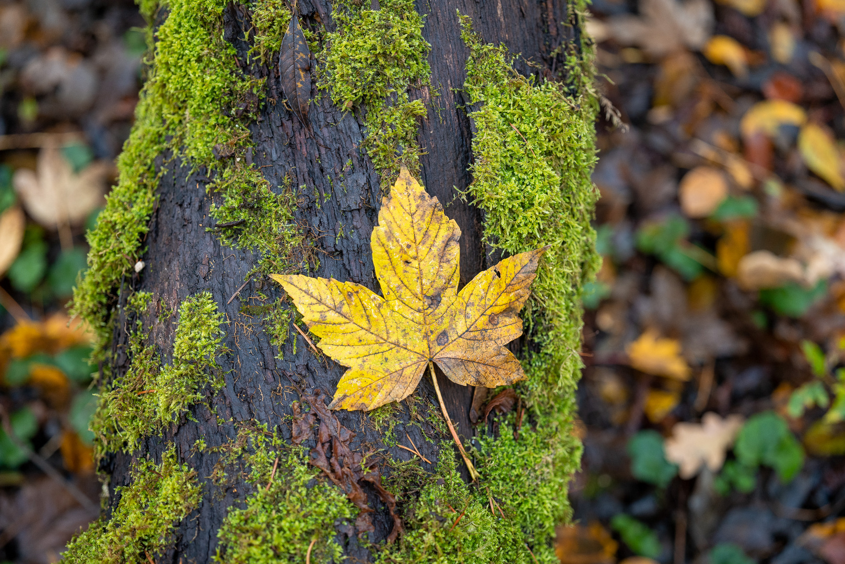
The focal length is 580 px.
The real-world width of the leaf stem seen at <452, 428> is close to 0.2 cm.
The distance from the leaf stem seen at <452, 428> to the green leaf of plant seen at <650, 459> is 29.5 cm.
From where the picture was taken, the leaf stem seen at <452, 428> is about 24.8 cm away.
